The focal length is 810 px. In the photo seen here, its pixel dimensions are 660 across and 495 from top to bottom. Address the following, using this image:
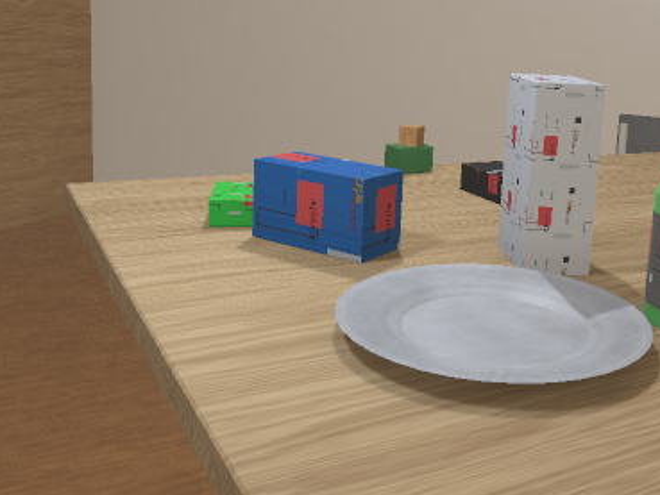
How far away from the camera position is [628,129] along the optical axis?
2697mm

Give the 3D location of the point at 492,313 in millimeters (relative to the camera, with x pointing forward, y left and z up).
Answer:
(648, -130, -53)

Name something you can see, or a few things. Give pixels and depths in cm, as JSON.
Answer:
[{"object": "block", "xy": [408, 158], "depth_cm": 118.3}, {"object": "box", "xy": [328, 204], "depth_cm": 78.8}]

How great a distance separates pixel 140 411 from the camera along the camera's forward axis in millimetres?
2479

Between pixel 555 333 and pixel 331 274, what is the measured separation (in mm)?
222

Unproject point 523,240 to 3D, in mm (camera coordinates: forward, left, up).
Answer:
(746, -179, 5)

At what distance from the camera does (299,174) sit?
803mm

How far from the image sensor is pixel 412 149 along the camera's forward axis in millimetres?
1181

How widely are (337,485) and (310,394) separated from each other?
0.100 metres

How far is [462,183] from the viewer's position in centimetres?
109.4

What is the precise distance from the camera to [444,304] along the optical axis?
0.666 m

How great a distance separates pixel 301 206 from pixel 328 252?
5.3 centimetres

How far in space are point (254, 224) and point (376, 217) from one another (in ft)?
0.458

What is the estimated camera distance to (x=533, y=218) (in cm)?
73.4

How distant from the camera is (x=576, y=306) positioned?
650 millimetres
